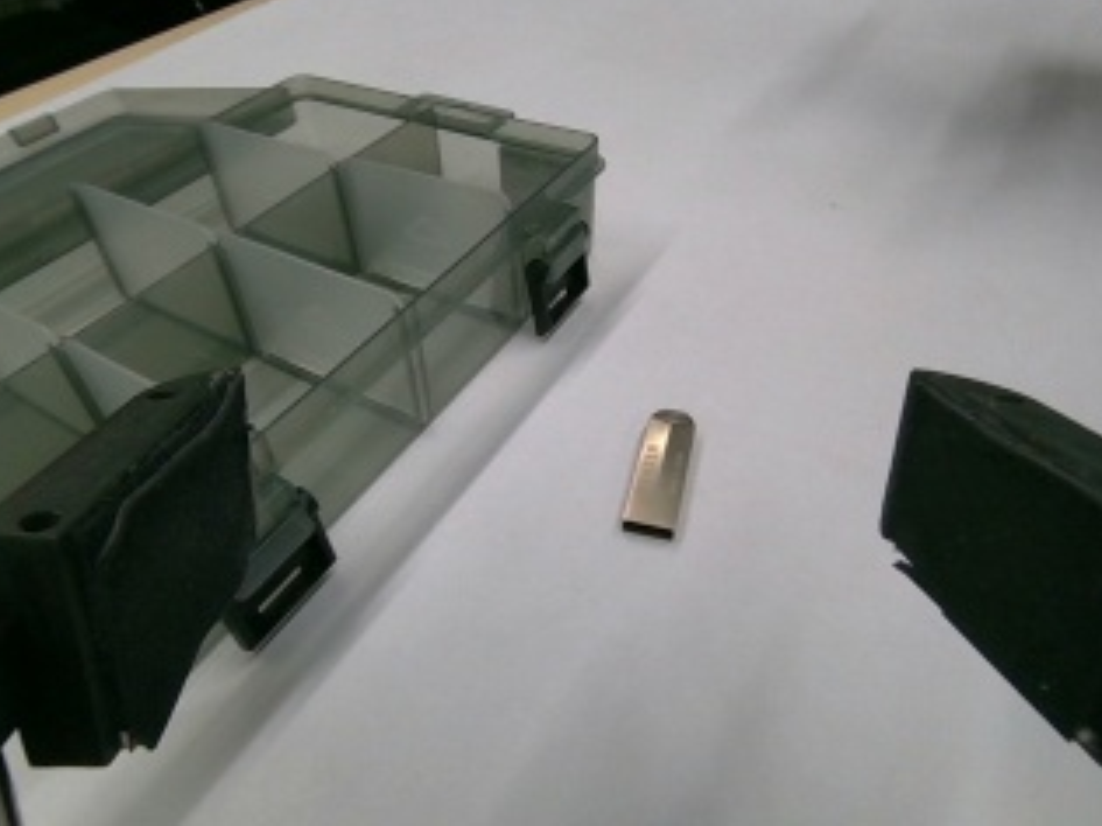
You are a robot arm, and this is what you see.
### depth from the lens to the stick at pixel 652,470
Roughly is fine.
0.19 meters

